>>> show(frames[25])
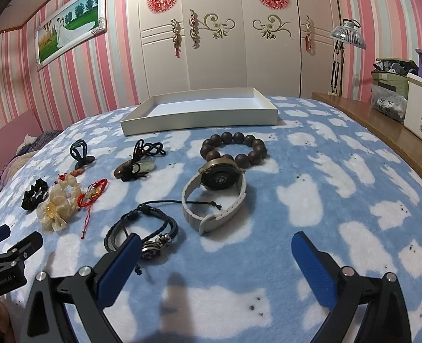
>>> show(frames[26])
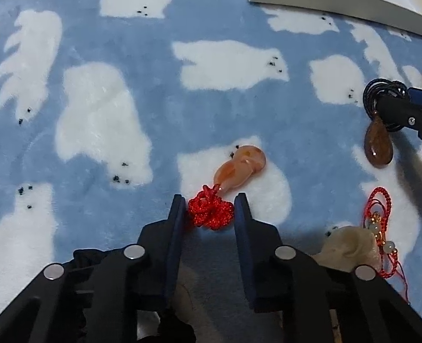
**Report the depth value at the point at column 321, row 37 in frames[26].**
The camera is 190 mm from the point at column 321, row 37 in frames[26].

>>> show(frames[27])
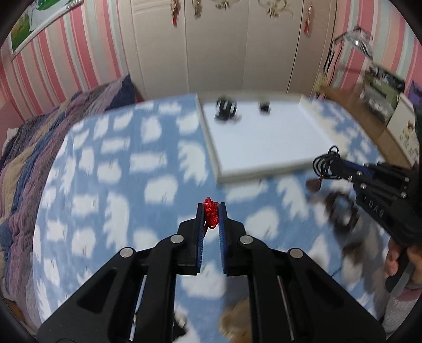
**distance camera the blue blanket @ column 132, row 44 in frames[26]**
Roughly 154 mm.

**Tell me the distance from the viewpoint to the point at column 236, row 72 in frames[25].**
The point at column 236, row 72 in frames[25] sits about 1130 mm away.

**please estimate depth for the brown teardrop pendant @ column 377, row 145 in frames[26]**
157 mm from the camera.

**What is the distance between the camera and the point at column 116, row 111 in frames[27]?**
396 mm or so.

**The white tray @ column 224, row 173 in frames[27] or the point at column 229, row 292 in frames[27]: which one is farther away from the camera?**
Probably the white tray @ column 224, row 173 in frames[27].

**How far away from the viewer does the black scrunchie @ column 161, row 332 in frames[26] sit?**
I'd estimate 102 mm.

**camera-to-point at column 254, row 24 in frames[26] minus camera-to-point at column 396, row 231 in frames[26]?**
Roughly 31 mm.

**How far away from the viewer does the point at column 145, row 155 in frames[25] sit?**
The point at column 145, row 155 in frames[25] sits about 276 mm away.

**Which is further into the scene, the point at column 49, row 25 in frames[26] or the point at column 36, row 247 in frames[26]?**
The farther one is the point at column 49, row 25 in frames[26].

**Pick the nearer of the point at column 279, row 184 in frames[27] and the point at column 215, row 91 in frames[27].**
The point at column 279, row 184 in frames[27] is closer.

